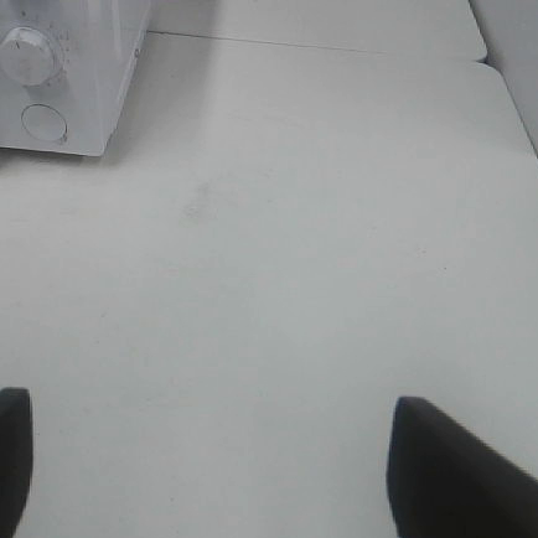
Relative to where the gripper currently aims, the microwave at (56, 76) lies 4.5in to the left and 1.8in up.
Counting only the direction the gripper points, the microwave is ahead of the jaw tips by 15.3in.
